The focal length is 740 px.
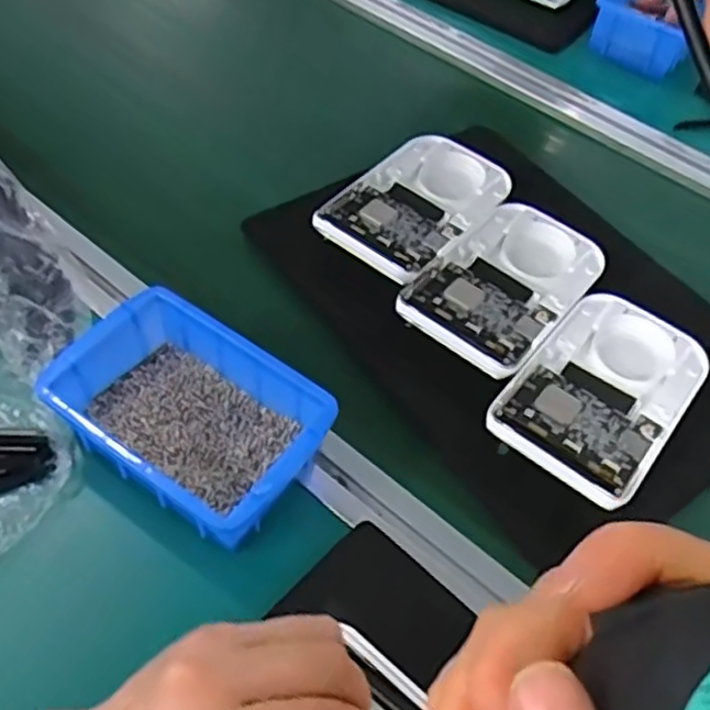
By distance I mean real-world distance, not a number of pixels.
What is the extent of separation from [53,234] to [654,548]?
1.527 ft

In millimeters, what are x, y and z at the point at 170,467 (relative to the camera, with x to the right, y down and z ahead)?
(-103, 63, 413)

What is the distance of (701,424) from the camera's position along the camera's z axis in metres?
0.459

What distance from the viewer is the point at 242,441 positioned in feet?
1.436

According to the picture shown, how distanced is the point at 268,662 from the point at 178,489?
17.2 cm

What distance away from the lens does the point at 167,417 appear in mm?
435

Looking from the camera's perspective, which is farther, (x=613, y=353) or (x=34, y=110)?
(x=34, y=110)

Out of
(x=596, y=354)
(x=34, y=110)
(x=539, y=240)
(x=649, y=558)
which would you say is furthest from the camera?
(x=34, y=110)

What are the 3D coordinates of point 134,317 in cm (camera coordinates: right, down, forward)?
(-13.1, -2.2, 43.9)

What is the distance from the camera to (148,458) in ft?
1.359

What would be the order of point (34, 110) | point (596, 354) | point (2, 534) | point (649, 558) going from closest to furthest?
point (649, 558)
point (2, 534)
point (596, 354)
point (34, 110)

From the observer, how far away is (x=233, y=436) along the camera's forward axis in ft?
1.439

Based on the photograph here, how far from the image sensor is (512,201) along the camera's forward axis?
57.8 cm

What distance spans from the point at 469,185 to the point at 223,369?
258 mm

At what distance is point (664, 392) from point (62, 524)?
1.238ft

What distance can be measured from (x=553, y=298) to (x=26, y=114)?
55.6 cm

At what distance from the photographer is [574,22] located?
0.756m

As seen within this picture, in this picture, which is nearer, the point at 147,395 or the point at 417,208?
the point at 147,395

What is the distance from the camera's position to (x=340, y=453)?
46.2cm

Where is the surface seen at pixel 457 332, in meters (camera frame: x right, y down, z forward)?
(0.069, -0.015, 0.496)

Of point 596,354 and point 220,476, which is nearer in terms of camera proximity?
point 220,476

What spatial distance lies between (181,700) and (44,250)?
0.356 m

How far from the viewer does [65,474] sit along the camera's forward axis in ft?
1.392
